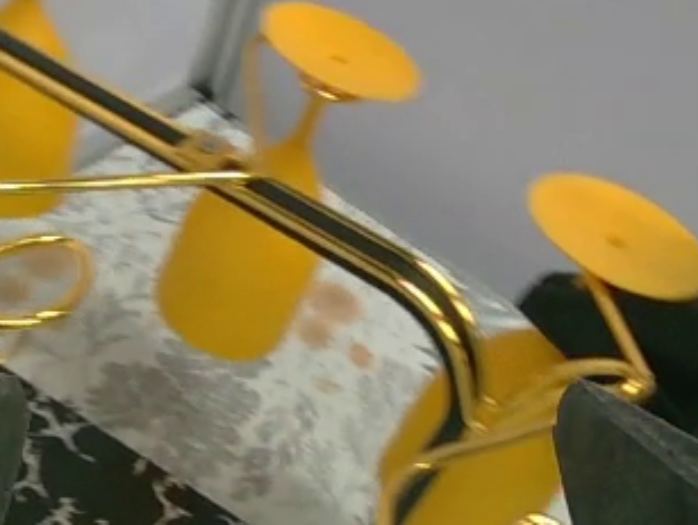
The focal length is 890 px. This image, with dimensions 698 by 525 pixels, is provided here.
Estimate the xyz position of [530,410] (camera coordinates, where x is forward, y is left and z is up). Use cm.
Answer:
(30.5, -6.2, -5.1)

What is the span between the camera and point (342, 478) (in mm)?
579

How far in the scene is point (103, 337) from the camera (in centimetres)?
59.3

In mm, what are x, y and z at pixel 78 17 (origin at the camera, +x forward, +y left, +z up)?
(653, 202, 183)

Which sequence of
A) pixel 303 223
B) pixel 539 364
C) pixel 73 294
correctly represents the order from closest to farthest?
pixel 303 223 < pixel 539 364 < pixel 73 294

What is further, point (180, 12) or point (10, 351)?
point (180, 12)

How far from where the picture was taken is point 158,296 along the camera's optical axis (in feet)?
1.465

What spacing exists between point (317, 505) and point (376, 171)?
1.265ft

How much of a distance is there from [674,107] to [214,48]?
1.381 feet

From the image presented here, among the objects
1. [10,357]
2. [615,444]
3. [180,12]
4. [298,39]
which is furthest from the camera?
[180,12]

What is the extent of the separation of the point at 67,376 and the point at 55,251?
11.4cm

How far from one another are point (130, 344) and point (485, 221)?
36.8 centimetres

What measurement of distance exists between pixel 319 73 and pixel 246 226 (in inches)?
3.16

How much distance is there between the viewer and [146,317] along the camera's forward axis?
24.36 inches

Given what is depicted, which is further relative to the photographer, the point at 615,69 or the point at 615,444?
the point at 615,69

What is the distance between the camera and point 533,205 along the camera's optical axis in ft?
1.116

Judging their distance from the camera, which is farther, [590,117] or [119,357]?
[590,117]

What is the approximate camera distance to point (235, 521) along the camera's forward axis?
0.507 meters

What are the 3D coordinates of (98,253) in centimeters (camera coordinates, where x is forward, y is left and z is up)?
(64.7, 18.6, 0.7)

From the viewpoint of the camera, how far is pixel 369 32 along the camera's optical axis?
1.351ft

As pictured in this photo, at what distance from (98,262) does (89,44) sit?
177mm

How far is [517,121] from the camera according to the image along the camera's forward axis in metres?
0.764

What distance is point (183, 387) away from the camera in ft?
1.923
